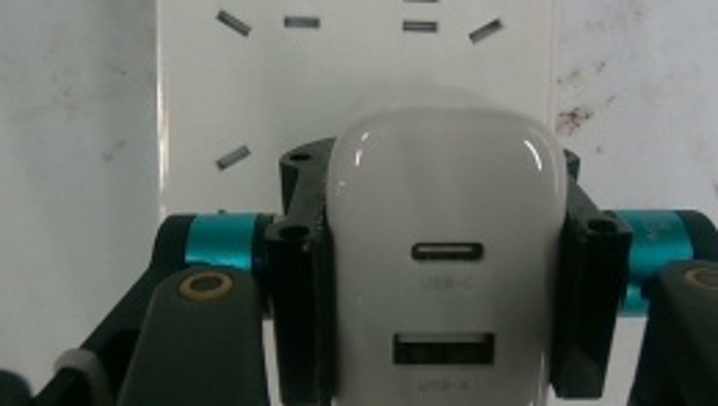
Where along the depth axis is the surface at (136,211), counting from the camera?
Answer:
159 mm.
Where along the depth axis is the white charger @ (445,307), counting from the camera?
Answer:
90 mm.
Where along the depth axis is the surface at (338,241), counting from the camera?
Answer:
90 mm.
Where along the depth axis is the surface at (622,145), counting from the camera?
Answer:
162 mm.
